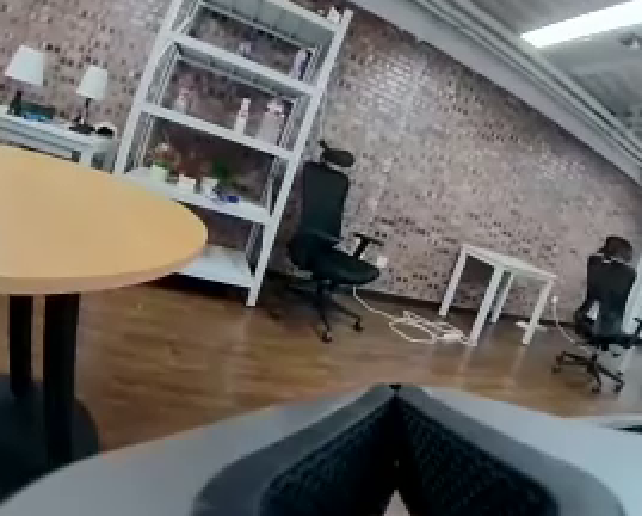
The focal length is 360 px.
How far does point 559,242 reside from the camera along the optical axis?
3771 mm

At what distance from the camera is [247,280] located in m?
2.35

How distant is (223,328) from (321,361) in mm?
567

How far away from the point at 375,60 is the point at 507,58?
1241 millimetres

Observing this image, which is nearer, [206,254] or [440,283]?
[206,254]

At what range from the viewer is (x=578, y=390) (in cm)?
237.0

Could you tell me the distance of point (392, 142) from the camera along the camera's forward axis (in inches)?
114.25

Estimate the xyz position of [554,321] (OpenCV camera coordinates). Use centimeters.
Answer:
(301.0, 92.4, 408.8)

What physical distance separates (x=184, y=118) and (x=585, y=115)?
383.2cm

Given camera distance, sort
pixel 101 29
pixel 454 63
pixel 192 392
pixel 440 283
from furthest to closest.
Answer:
pixel 440 283 → pixel 454 63 → pixel 101 29 → pixel 192 392

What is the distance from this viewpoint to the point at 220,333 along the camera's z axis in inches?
77.59

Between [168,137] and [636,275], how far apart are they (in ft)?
12.13

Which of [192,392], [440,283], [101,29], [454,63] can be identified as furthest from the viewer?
[440,283]

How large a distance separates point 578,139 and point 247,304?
4046 mm

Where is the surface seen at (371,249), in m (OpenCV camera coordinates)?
(0.438, -0.070, 3.155)

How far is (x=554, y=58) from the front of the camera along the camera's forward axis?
8.547ft

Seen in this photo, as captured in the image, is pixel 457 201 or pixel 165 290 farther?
pixel 457 201

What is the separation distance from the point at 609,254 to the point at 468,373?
1554 mm

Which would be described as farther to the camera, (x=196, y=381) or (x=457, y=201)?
(x=457, y=201)

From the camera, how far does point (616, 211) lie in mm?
3953

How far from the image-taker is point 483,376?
231.5 cm

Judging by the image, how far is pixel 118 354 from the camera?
148.1cm

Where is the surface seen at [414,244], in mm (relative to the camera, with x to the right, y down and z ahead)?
(864, -114, 3270)
